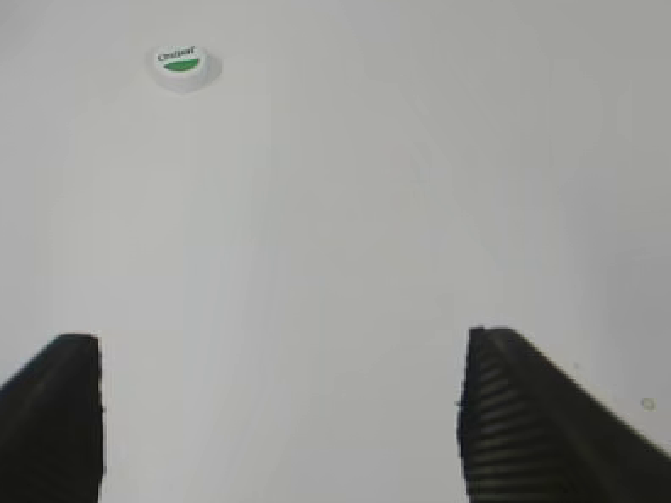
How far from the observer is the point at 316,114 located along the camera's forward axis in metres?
0.476

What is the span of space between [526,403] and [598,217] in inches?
14.59

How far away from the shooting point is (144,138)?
0.451 m

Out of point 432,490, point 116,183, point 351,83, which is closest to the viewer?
point 432,490

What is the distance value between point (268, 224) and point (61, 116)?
0.134 metres

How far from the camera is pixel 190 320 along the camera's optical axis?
392mm

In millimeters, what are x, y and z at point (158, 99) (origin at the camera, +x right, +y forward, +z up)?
(-101, 467, 87)

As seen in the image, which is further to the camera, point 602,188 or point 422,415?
point 602,188

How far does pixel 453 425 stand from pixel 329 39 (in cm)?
25.6

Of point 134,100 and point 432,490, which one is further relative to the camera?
point 134,100

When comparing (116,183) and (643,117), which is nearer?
(116,183)

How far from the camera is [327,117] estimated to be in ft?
1.558

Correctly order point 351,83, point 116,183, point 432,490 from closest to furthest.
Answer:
point 432,490 → point 116,183 → point 351,83

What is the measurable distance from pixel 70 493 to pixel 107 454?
10.39 inches

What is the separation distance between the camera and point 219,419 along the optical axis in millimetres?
367

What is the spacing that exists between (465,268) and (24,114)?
252 millimetres

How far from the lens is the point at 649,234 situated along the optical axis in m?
0.444

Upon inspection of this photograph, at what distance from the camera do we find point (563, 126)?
48.5 cm

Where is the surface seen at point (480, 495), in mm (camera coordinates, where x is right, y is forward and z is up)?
(19, 115, -33)

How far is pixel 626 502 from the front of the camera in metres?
0.079

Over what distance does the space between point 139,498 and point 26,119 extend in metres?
0.220

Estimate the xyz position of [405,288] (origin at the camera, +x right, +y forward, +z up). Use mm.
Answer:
(35, 414, -18)

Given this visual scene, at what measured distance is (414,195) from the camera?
1.471 ft
